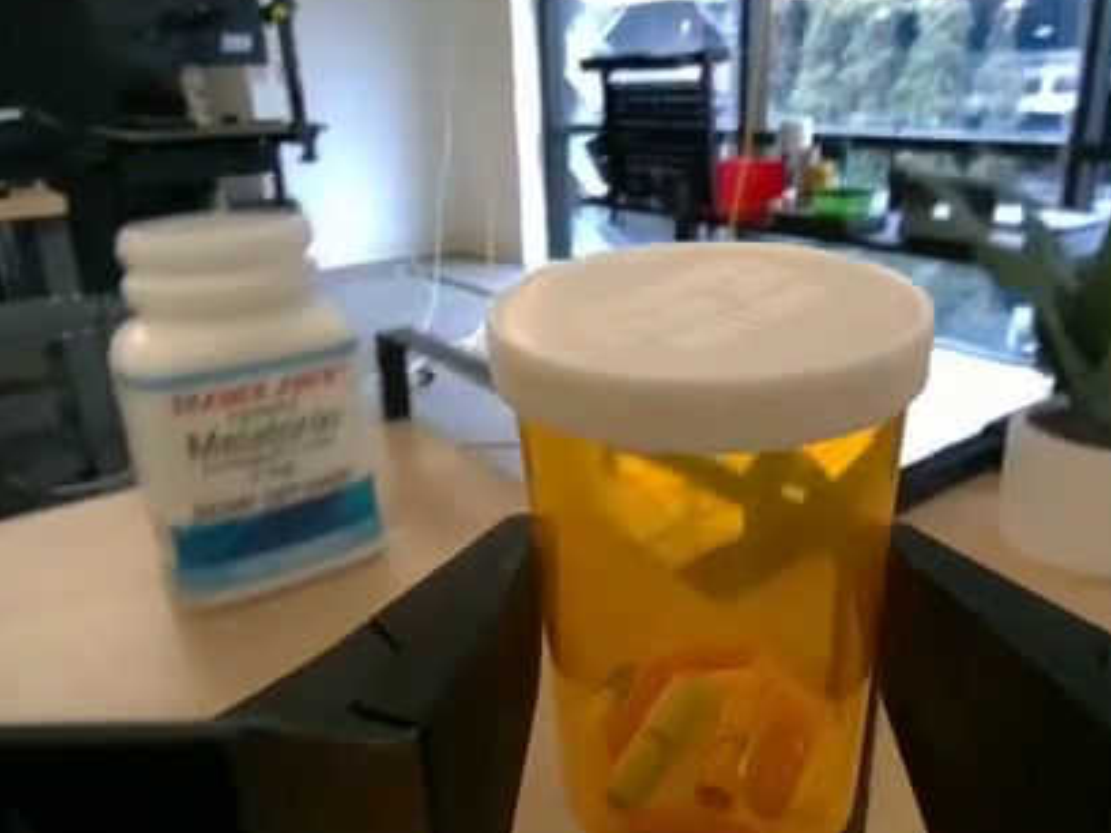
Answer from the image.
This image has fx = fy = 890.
**Question:** To drag a cursor across this photo from the orange medicine bottle at (712, 363) to the white bottle at (232, 352), which way would you move the mouse, left or right?
A) left
B) right
**Answer:** A

**Question:** If the two objects were actually the same size, which would look smaller in the image, the white bottle at (232, 352) or the orange medicine bottle at (712, 363)?
A) the orange medicine bottle
B) the white bottle
**Answer:** B

**Question:** Suppose something hits the orange medicine bottle at (712, 363) on the side opposite the white bottle at (232, 352). Does the orange medicine bottle at (712, 363) move right or left in the image?
A) left
B) right
**Answer:** A

